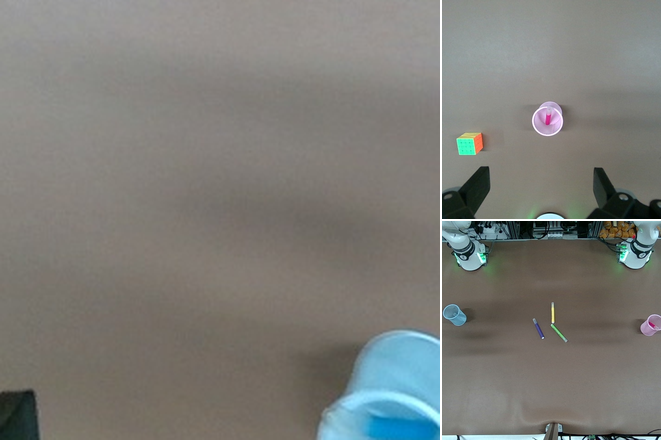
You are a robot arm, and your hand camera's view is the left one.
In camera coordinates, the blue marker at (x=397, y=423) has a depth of 0.492 metres.
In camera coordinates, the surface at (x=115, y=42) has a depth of 0.569 metres.
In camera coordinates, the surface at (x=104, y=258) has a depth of 0.620 metres.
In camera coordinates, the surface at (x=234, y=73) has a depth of 0.536 metres.
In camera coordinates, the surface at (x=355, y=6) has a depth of 0.488 metres.
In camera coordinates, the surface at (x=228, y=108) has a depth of 0.544 metres.
